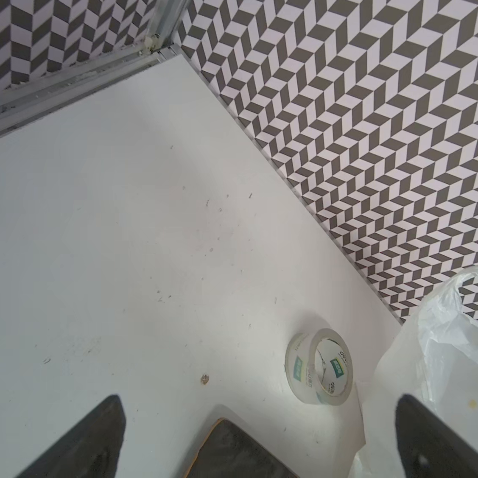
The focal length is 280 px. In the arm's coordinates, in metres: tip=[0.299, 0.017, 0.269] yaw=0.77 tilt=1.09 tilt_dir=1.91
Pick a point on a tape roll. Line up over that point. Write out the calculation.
Tape roll: pixel (329, 376)
Spot straight below the gripper: (79, 403)
Error right in the picture ≈ 0.350 m
Error up in the picture ≈ 0.032 m
Picture right, in the arm's axes = (cos(yaw), sin(yaw)) = (cos(0.77), sin(0.77)) = (0.718, 0.696)
Picture up, in the arm's axes = (-sin(yaw), cos(yaw)) = (-0.696, 0.718)
Move = error right × picture right + error up × picture up = 0.350 × (0.718, 0.696) + 0.032 × (-0.696, 0.718) = (0.229, 0.267) m
Goal = tip + move = (0.299, 0.017) + (0.229, 0.267) = (0.528, 0.284) m
Distance to move = √(0.229² + 0.267²) = 0.352 m
Lined up before moving (within 0.02 m)? 0.352 ≥ 0.02, so no
